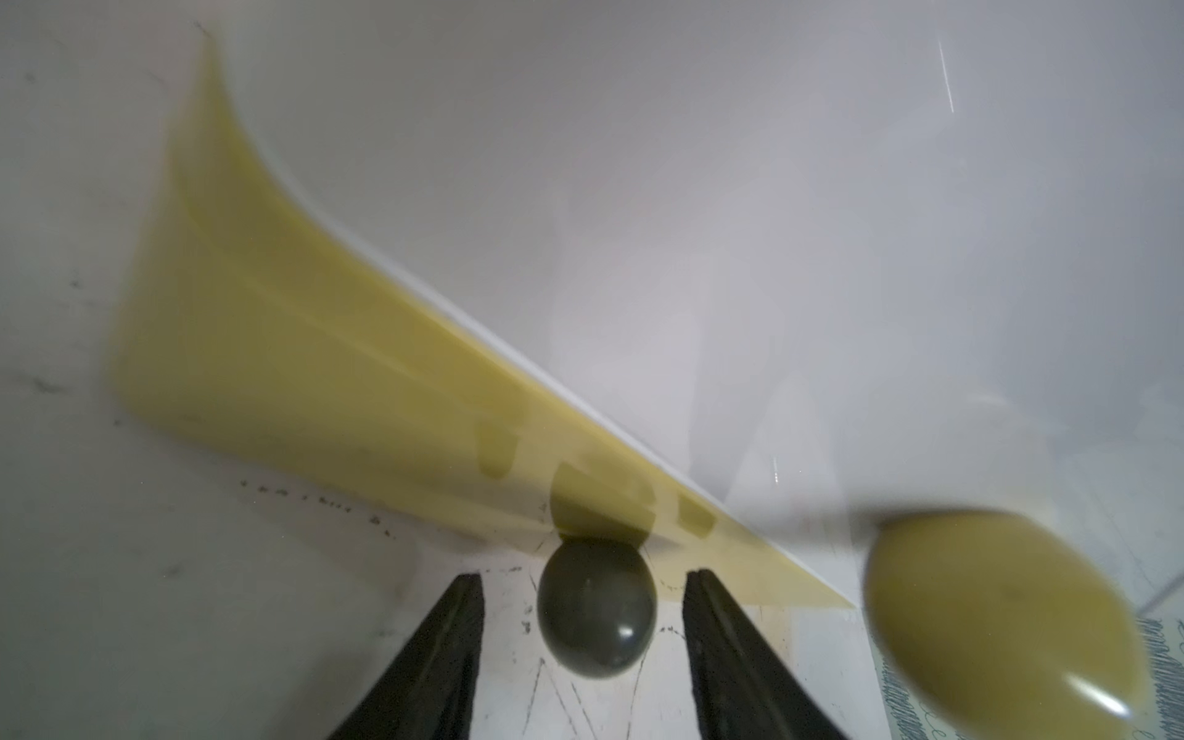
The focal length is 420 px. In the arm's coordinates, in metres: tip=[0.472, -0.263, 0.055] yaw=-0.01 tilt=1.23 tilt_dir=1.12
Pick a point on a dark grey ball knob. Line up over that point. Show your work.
Dark grey ball knob: pixel (599, 609)
Going straight down, the gripper lands at: (584, 595)
Error right in the image ≈ -0.004 m
Error up in the image ≈ -0.003 m
Image right, in the arm's axes = (cos(yaw), sin(yaw)) = (cos(-0.01), sin(-0.01)) = (1.000, -0.010)
Image up, in the arm's axes = (-sin(yaw), cos(yaw)) = (0.010, 1.000)
Move = error right * image right + error up * image up = -0.004 * (1.000, -0.010) + (-0.003) * (0.010, 1.000) = (-0.004, -0.003) m
Goal = tip + move = (0.472, -0.263) + (-0.004, -0.003) = (0.468, -0.266) m
Length of the move = sqrt((-0.004)^2 + (-0.003)^2) = 0.005 m
Already lined up (within 0.02 m)? 0.005 < 0.02, so yes
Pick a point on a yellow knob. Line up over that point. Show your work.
Yellow knob: pixel (999, 609)
Going straight down, the gripper lands at: (584, 595)
Error right in the image ≈ -0.008 m (as if seen from straight overhead; perspective puts the point's pixel right of the landing spot)
Error up in the image ≈ -0.005 m
Image right, in the arm's axes = (cos(yaw), sin(yaw)) = (cos(-0.01), sin(-0.01)) = (1.000, -0.010)
Image up, in the arm's axes = (-sin(yaw), cos(yaw)) = (0.010, 1.000)
Move = error right * image right + error up * image up = -0.008 * (1.000, -0.010) + (-0.005) * (0.010, 1.000) = (-0.008, -0.005) m
Goal = tip + move = (0.472, -0.263) + (-0.008, -0.005) = (0.464, -0.268) m
Length of the move = sqrt((-0.008)^2 + (-0.005)^2) = 0.009 m
Already lined up (within 0.02 m)? 0.009 < 0.02, so yes
